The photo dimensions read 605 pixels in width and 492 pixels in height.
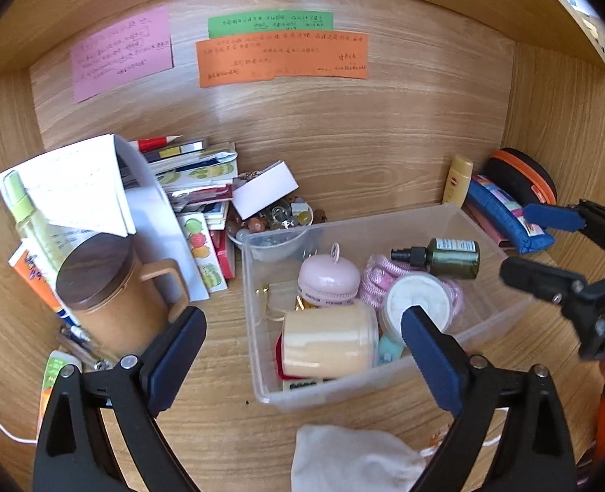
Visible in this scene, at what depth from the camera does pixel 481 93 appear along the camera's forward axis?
28.9cm

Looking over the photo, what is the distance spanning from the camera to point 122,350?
7.02 inches

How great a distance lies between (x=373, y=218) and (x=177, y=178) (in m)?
0.199

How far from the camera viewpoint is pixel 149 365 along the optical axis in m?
0.065

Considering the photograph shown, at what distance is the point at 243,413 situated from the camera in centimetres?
18.0

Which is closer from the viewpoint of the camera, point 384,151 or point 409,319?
point 409,319

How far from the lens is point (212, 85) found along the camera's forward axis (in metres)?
0.235

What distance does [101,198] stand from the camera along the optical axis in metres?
0.125

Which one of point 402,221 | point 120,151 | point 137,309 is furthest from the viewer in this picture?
point 402,221

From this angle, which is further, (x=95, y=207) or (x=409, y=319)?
(x=95, y=207)

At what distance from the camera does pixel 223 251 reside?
0.849 feet

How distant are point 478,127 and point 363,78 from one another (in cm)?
24.3

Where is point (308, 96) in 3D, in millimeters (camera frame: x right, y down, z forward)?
(7, -181, 270)

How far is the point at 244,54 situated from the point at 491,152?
1.503 feet

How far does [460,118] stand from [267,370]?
17.17 inches

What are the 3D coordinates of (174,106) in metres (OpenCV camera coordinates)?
(-0.151, -0.164, 0.238)

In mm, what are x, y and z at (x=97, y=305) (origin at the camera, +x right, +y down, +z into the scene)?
(-154, 45, 141)

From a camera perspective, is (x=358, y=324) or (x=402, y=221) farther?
(x=402, y=221)

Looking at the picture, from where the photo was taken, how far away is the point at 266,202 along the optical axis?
0.268m

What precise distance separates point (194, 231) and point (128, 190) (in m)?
0.078

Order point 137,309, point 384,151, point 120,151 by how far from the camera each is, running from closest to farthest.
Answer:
point 120,151 → point 137,309 → point 384,151

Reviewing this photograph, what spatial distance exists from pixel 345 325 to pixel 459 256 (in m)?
0.135

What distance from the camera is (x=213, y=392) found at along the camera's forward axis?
19.3 cm
